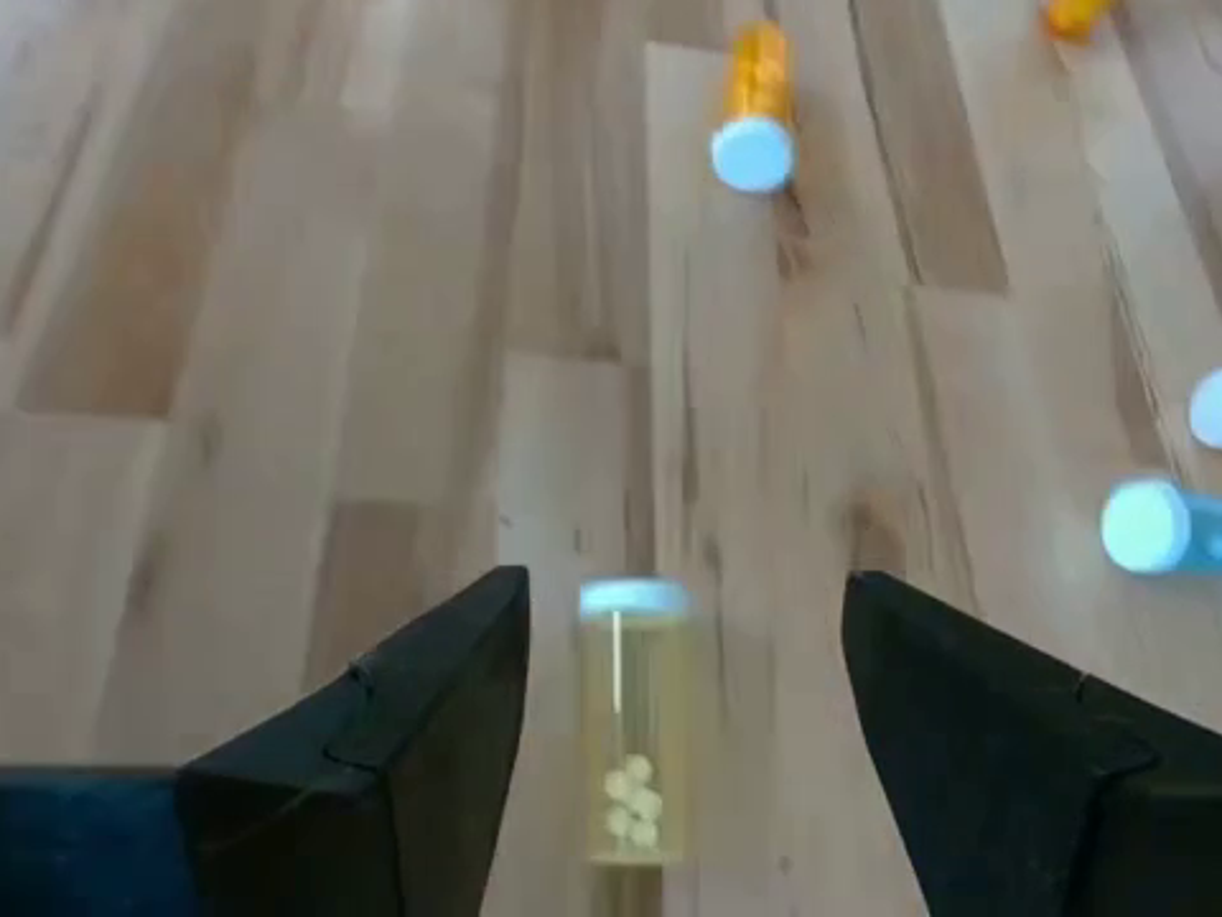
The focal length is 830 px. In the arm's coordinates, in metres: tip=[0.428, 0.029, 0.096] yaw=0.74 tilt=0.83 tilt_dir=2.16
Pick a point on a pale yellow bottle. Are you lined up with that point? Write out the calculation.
Pale yellow bottle: pixel (627, 727)
Where the gripper would land if lowered vertically: (598, 735)
Error right in the picture ≈ 0.006 m
Error up in the picture ≈ 0.002 m
Picture right, in the arm's axes = (cos(yaw), sin(yaw)) = (cos(0.74), sin(0.74)) = (0.738, 0.674)
Picture up, in the arm's axes = (-sin(yaw), cos(yaw)) = (-0.674, 0.738)
Move = error right × picture right + error up × picture up = 0.006 × (0.738, 0.674) + 0.002 × (-0.674, 0.738) = (0.003, 0.006) m
Target = tip + move = (0.428, 0.029) + (0.003, 0.006) = (0.431, 0.035) m
Distance to move = √(0.003² + 0.006²) = 0.007 m
Lined up (within 0.02 m)? 0.007 < 0.02, so yes
